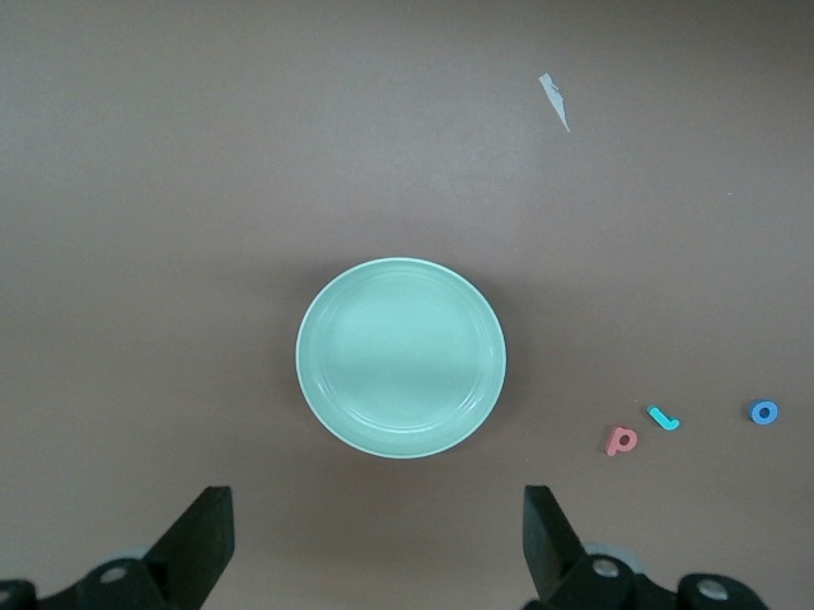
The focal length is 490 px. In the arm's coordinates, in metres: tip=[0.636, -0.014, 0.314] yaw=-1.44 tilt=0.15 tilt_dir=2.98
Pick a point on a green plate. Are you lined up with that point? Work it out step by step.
Green plate: pixel (402, 348)
Where the gripper would land: (414, 299)
Offset right in the image ≈ -0.011 m
Offset up in the image ≈ -0.049 m
Image right, in the arm's axes = (cos(yaw), sin(yaw)) = (cos(-1.44), sin(-1.44)) = (0.130, -0.991)
Image up, in the arm's axes = (-sin(yaw), cos(yaw)) = (0.991, 0.130)
Move = offset right · image right + offset up · image up = -0.011 · (0.130, -0.991) + (-0.049) · (0.991, 0.130) = (-0.050, 0.005) m
Target = tip + move = (0.636, -0.014) + (-0.050, 0.005) = (0.586, -0.009) m
Distance to move = √((-0.050)² + 0.005²) = 0.050 m
Lined up (within 0.02 m)? 0.050 ≥ 0.02, so no
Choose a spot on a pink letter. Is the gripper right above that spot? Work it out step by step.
Pink letter: pixel (623, 439)
Where the gripper would land: (414, 299)
Offset right in the image ≈ 0.211 m
Offset up in the image ≈ -0.148 m
Image right, in the arm's axes = (cos(yaw), sin(yaw)) = (cos(-1.44), sin(-1.44)) = (0.130, -0.991)
Image up, in the arm's axes = (-sin(yaw), cos(yaw)) = (0.991, 0.130)
Move = offset right · image right + offset up · image up = 0.211 · (0.130, -0.991) + (-0.148) · (0.991, 0.130) = (-0.119, -0.228) m
Target = tip + move = (0.636, -0.014) + (-0.119, -0.228) = (0.517, -0.242) m
Distance to move = √((-0.119)² + (-0.228)²) = 0.257 m
Lined up (within 0.02 m)? 0.257 ≥ 0.02, so no
